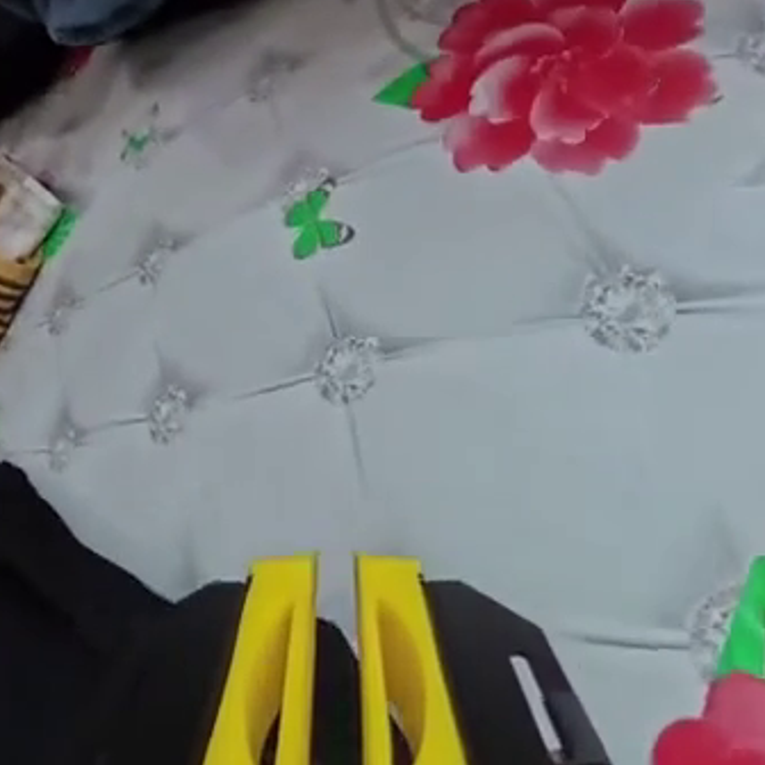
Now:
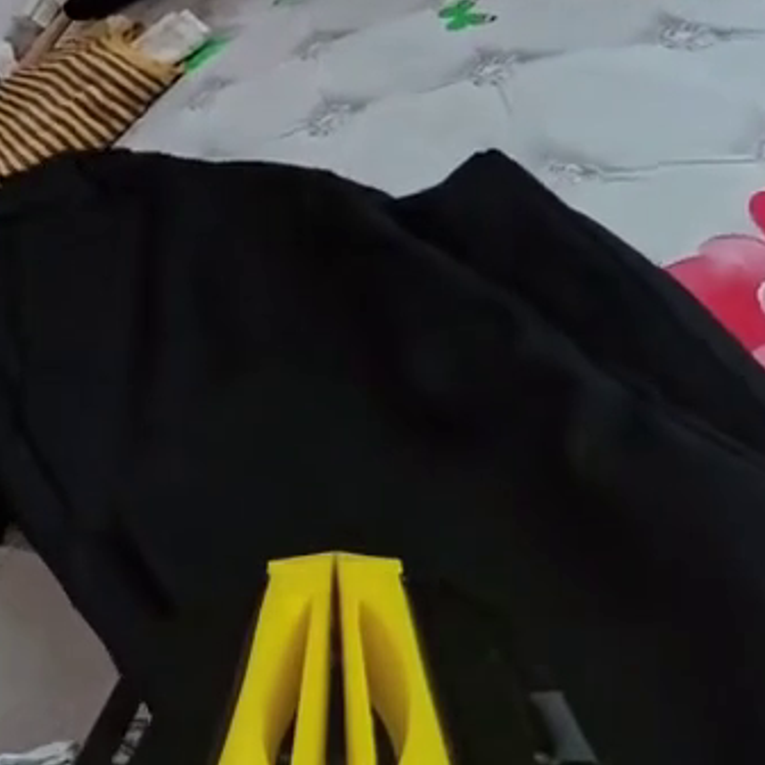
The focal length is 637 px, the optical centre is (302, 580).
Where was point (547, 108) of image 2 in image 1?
[408, 472]
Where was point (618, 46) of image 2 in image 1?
[519, 327]
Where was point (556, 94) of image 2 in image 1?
[422, 441]
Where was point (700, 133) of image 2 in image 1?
[619, 573]
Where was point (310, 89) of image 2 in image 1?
[148, 346]
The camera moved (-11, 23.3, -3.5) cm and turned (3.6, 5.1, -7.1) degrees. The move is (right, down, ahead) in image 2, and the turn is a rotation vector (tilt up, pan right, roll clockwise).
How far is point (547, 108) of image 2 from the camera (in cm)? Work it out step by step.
Match in image 1: (408, 472)
Lens distortion: too large to triangulate
Estimated depth ≈ 27.5 cm
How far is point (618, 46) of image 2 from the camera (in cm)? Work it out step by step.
Match in image 1: (519, 327)
Lens distortion: too large to triangulate
Estimated depth ≈ 25.9 cm
